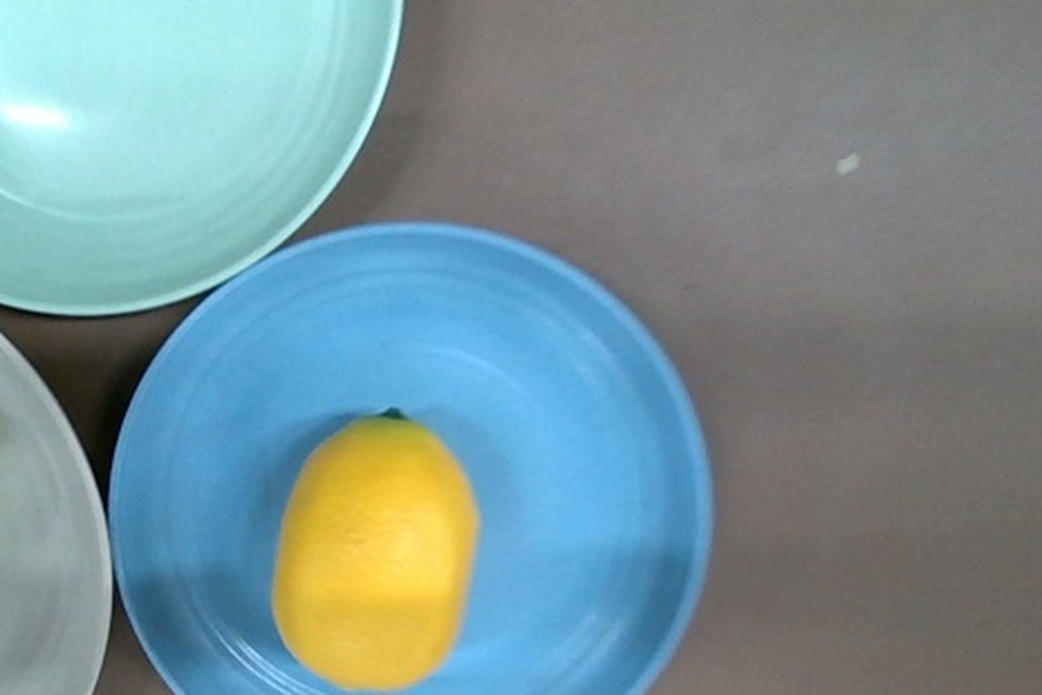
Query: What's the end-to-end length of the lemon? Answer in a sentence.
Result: At its longest, the lemon measures roughly 8.6cm.
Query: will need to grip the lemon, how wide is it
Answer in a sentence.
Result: From the image, the width of the lemon is estimated at 5.8cm.
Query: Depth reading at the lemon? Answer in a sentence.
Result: Along the camera's viewing axis, the lemon is 25.0cm out.
